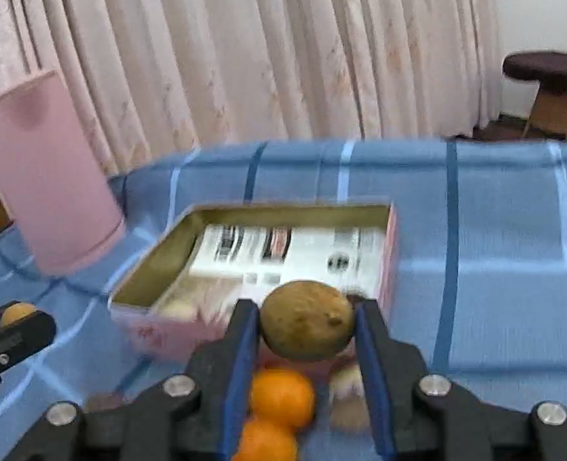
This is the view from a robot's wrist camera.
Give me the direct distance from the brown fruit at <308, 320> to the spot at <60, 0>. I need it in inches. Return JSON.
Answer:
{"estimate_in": 42.7}
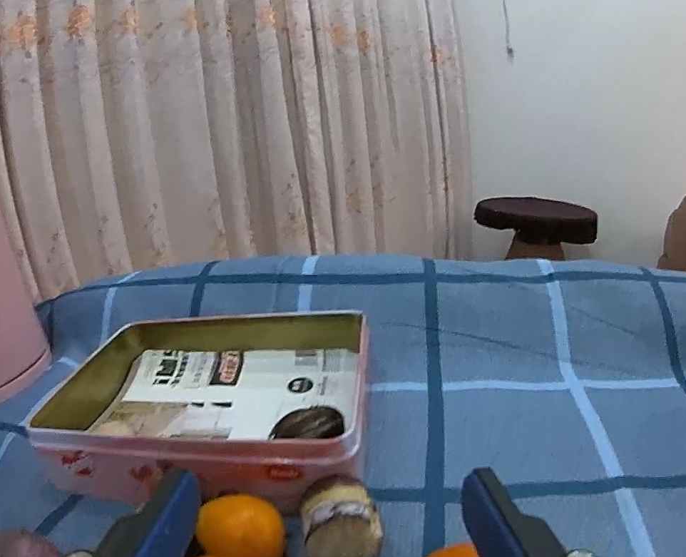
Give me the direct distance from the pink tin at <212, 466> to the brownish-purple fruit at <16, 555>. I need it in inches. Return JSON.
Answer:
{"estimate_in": 4.1}
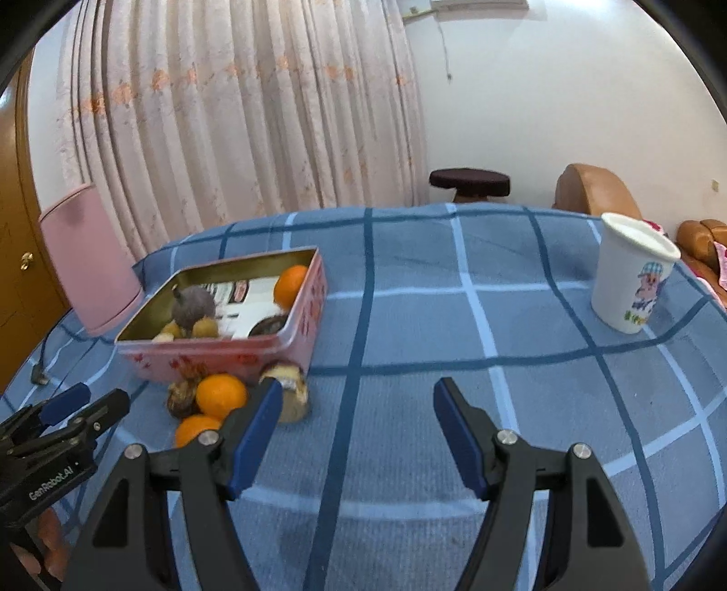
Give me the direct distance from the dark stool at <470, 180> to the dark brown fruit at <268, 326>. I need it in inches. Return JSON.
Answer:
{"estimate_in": 74.1}
